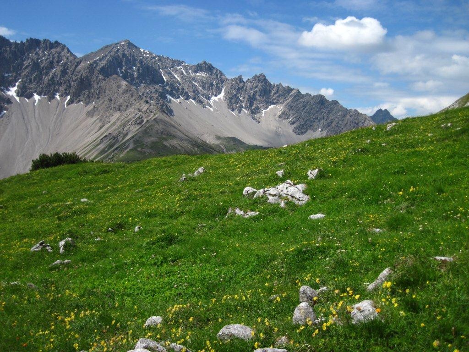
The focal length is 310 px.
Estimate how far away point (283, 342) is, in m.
6.84
